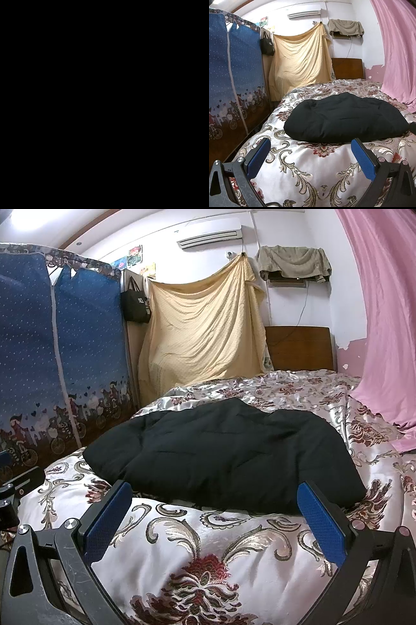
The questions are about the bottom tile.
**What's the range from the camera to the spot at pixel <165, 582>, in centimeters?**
13.4 cm

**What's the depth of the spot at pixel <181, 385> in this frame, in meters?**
1.573 m

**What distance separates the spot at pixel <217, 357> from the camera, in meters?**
1.604 m

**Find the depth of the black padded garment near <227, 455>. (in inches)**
11.9 in

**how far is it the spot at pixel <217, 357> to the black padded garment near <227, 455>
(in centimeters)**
141.4 cm

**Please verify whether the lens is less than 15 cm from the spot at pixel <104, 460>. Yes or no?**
no

